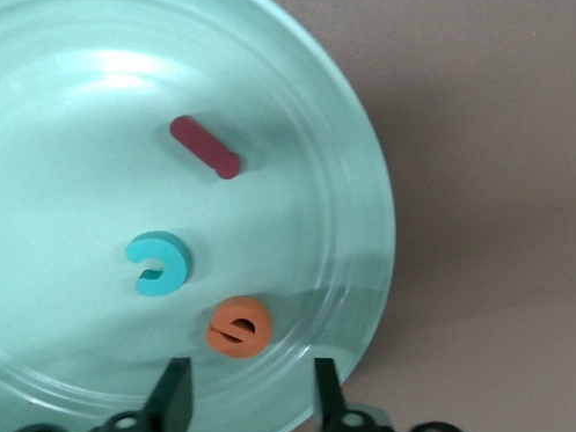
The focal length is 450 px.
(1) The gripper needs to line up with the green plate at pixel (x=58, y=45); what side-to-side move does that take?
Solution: Close to 2.4 in left.
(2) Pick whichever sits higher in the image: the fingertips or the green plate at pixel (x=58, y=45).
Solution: The green plate at pixel (x=58, y=45) is higher in the image.
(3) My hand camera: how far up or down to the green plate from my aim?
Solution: Move 4.6 in up.
